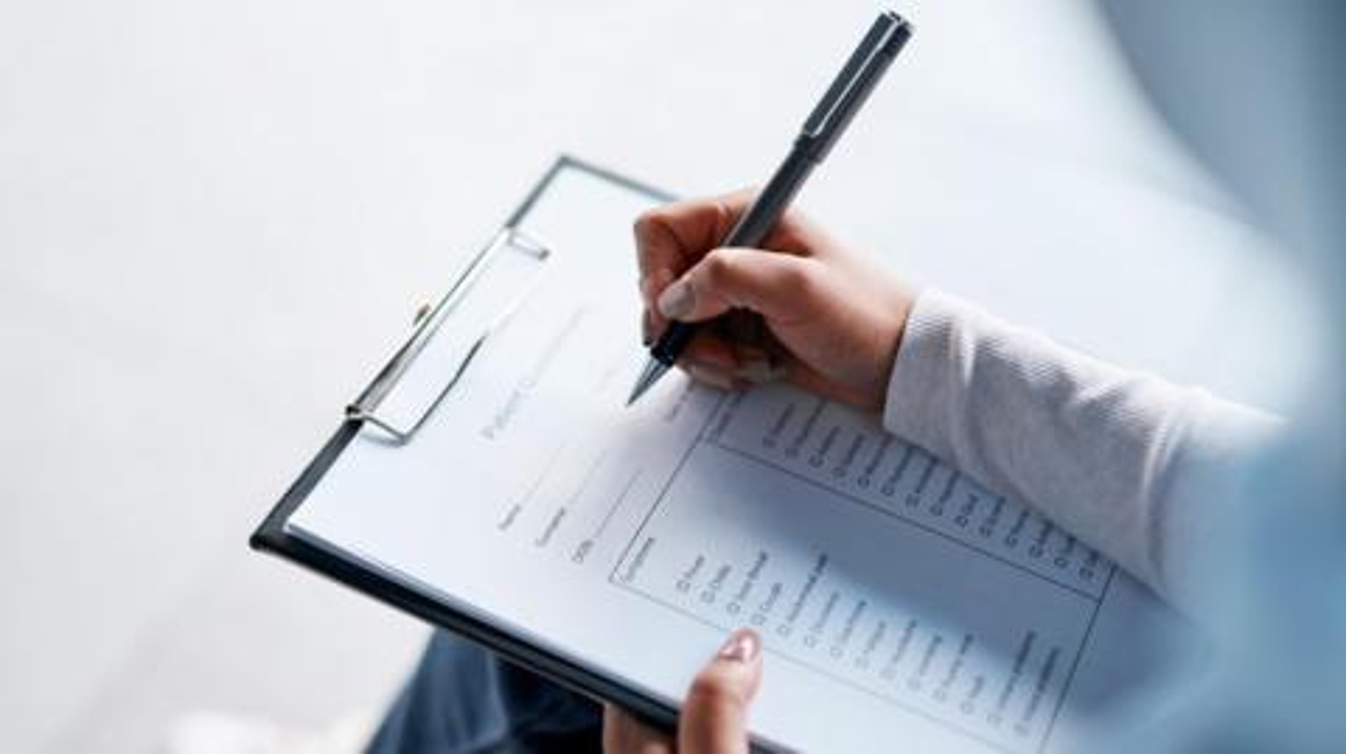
Between the metal clip on clipboard seen at (478, 278) and the black clipboard seen at (396, 592), the distance is 126 millimetres.
In camera coordinates, the black pen seen at (794, 166) has a depth of 728 millimetres.
The pen clip seen at (853, 82) lies at roughly 720 millimetres from the camera.
Going straight from the pen clip seen at (853, 82) to the sleeve seen at (1072, 435) covers 123 millimetres.
From the viewpoint of this photo, the metal clip on clipboard seen at (478, 278) is 771 millimetres away.
